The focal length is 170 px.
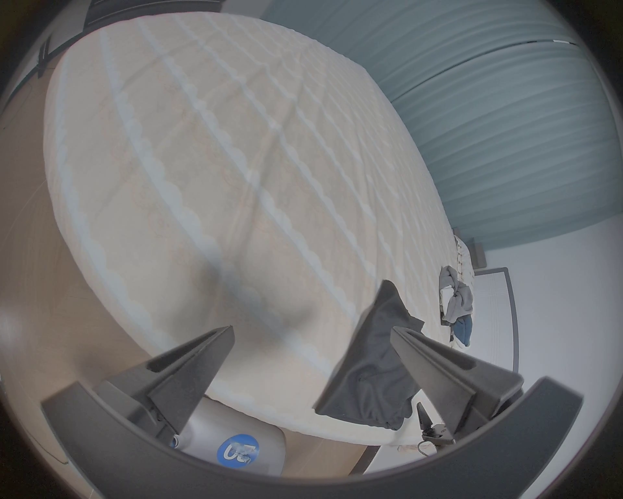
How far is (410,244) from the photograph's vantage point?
0.392 meters

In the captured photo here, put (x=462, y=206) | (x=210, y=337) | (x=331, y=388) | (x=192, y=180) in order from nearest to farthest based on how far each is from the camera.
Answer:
(x=210, y=337) < (x=192, y=180) < (x=331, y=388) < (x=462, y=206)

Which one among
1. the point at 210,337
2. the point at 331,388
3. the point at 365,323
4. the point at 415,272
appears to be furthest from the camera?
the point at 415,272

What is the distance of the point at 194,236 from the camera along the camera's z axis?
117 millimetres

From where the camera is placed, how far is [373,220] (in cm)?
28.7

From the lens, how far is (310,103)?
245mm

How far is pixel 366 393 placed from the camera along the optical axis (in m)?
0.180

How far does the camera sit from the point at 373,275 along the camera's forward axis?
0.258 metres

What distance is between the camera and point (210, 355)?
2.58 inches

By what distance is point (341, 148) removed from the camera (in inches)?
10.67

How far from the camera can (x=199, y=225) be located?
0.395ft

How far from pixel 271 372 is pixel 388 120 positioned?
90.4 centimetres

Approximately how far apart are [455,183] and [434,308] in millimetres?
1331

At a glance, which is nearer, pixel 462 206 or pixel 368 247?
pixel 368 247

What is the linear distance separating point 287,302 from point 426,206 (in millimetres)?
721

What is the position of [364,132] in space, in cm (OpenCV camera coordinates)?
(13.5, -29.7, 36.0)

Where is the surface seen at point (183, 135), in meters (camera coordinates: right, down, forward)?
(-0.121, -0.108, 0.116)

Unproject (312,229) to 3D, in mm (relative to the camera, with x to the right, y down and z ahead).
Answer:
(1, -23, 196)

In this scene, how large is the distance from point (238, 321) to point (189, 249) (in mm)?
70

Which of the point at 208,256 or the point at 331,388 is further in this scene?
the point at 331,388

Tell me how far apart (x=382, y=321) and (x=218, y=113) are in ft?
1.109

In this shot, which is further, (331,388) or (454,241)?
(454,241)

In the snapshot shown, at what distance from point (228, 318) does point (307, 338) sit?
0.084m
